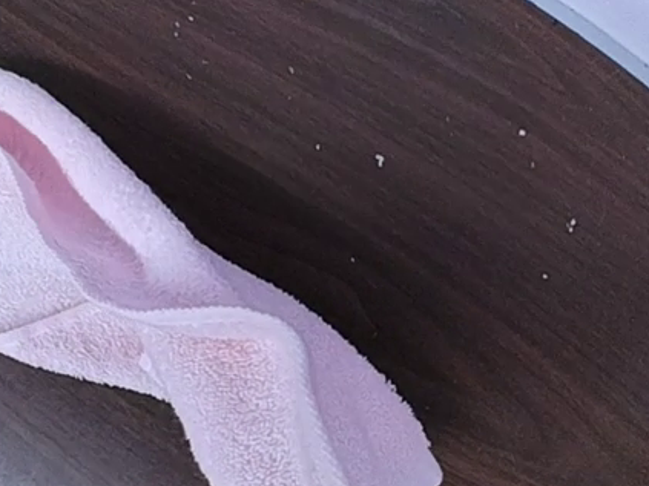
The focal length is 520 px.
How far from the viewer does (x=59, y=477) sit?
21.3 centimetres

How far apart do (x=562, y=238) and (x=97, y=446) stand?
0.262 metres

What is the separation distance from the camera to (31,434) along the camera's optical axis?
0.711 ft

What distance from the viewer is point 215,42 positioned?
0.272 m

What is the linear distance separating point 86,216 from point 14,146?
0.059 m

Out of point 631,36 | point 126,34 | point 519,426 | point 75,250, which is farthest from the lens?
point 631,36

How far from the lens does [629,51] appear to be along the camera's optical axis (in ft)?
1.047

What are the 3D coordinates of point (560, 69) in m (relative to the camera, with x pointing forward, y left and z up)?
(0.289, -0.145, 0.110)

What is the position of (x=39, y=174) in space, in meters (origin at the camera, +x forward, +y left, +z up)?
(0.213, 0.130, 0.033)

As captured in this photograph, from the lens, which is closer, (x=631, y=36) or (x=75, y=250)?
(x=75, y=250)

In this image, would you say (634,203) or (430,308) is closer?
(430,308)

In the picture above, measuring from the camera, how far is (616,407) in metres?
0.244

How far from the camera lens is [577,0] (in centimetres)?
31.3

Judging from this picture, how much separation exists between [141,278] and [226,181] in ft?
0.257

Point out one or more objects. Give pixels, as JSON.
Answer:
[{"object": "pink towel", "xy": [161, 338]}]

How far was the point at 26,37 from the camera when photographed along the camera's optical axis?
265 millimetres

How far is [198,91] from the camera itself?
10.41 inches

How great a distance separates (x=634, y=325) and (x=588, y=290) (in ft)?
0.123
